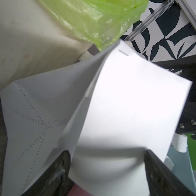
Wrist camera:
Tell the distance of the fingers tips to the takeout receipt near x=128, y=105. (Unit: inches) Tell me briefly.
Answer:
The gap from the gripper tips to the takeout receipt near x=128, y=105 is around 2 inches.
